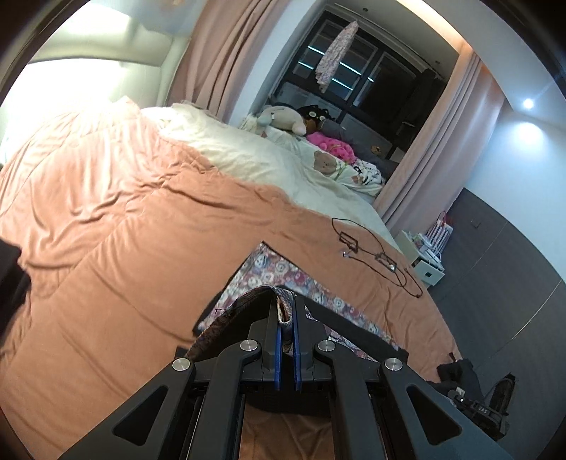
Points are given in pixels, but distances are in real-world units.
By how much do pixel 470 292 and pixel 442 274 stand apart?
12.05 inches

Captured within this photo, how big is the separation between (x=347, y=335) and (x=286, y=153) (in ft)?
3.547

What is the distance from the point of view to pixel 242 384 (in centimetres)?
6.6

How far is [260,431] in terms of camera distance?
23.8 cm

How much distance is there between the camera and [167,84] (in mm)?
1052

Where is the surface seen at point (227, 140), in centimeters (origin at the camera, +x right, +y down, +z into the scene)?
(-27.6, -51.3, 95.3)

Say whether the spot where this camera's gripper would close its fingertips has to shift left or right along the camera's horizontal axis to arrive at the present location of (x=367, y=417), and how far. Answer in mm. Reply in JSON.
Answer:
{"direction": "right", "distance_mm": 24}

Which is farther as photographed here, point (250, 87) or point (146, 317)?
point (250, 87)

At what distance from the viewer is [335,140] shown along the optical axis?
5.295 feet

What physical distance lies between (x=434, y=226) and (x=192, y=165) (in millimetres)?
1857

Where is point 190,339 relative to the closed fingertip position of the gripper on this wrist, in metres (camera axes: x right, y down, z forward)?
(-0.151, 0.115, 0.176)

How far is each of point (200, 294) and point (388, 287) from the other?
611mm

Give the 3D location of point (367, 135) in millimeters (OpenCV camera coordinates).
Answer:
(951, -1256, 2138)

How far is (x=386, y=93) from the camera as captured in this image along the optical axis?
5.987 feet

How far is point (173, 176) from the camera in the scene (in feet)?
2.093

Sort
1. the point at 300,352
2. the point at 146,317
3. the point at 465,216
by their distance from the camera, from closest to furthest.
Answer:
the point at 300,352 < the point at 146,317 < the point at 465,216

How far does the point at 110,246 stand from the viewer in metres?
0.355

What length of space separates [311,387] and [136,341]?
31.9cm

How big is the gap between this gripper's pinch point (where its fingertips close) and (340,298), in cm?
45.9

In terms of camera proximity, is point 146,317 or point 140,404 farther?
point 146,317

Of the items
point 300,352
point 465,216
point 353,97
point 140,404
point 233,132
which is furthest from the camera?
point 353,97

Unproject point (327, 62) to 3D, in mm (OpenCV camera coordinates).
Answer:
(351, -1492, 1284)

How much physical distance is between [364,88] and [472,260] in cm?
202.7

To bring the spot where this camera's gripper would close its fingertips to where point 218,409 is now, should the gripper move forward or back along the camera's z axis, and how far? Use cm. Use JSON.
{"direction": "back", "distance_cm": 8.3}

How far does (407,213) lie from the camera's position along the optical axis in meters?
1.587

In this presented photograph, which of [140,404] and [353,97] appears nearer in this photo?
[140,404]

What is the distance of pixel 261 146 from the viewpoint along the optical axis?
1080 mm
